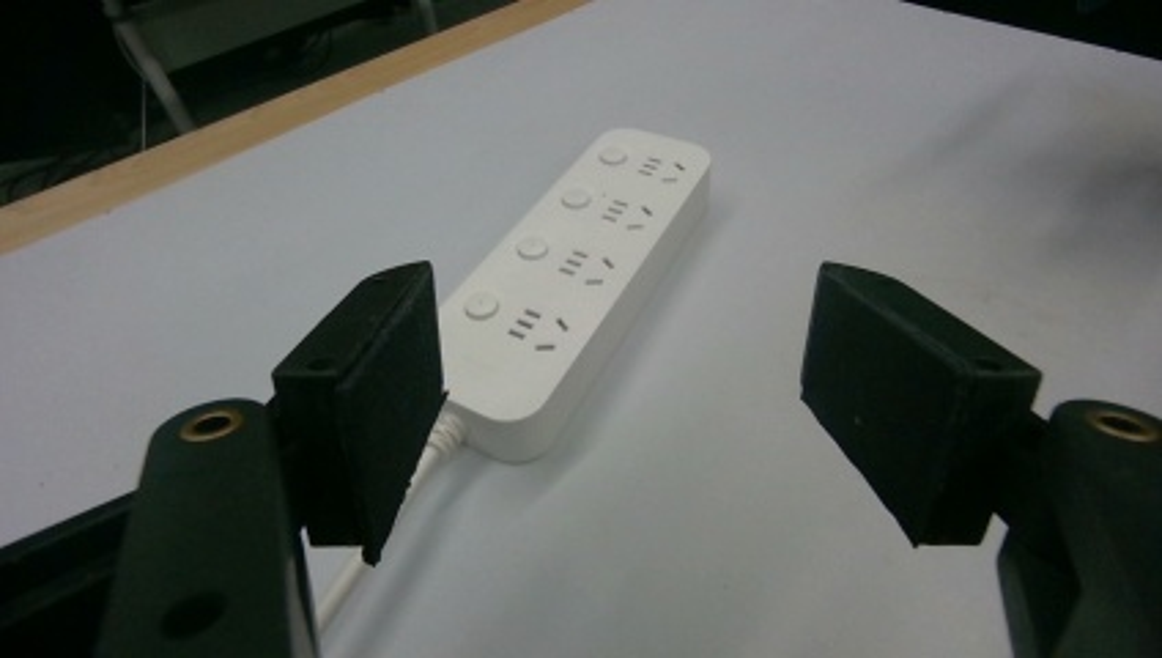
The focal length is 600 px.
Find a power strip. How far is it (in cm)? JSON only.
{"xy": [538, 313], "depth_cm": 26.0}
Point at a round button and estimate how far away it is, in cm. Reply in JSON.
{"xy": [480, 305], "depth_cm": 26.3}
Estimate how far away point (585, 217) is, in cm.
30.1
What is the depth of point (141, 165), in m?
0.441
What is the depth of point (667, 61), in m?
0.475
